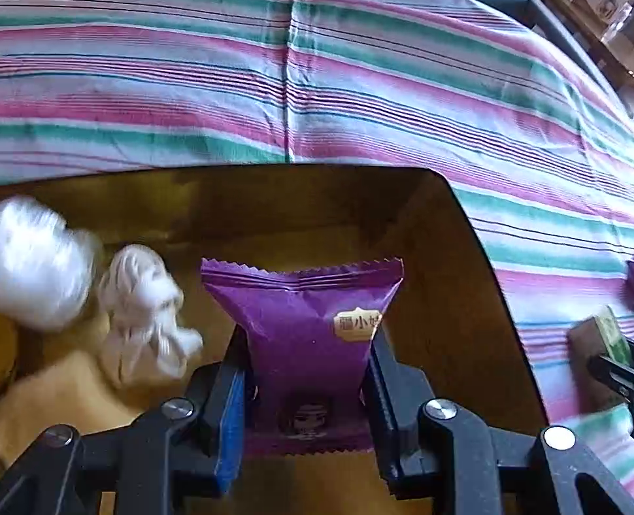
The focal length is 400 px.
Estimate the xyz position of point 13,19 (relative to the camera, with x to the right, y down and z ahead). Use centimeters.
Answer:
(-26.2, -19.8, 22.4)

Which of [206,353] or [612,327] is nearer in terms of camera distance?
[206,353]

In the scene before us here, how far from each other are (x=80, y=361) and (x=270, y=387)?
0.248 feet

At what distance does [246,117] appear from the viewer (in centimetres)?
24.5

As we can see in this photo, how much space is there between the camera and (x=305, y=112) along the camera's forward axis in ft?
0.882

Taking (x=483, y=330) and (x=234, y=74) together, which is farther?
(x=234, y=74)

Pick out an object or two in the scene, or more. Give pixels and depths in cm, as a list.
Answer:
- white plastic bag (22,260): 10.6 cm
- open gold-lined box (454,292): 19.2 cm
- purple snack packet (307,325): 9.7 cm
- white knotted cloth (142,312): 14.1 cm

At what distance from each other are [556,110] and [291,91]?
0.984 ft

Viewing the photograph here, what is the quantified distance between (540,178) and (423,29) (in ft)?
0.587

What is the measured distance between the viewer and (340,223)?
0.216m

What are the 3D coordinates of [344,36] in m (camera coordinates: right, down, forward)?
(0.026, -0.193, 0.315)

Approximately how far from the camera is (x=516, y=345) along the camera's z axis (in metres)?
0.157

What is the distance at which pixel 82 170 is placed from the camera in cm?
19.5

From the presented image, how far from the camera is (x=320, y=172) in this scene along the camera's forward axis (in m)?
0.177

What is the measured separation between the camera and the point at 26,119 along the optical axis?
0.648ft

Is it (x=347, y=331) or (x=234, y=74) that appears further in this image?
(x=234, y=74)

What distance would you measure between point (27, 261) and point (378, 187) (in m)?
0.158

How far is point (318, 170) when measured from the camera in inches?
6.94
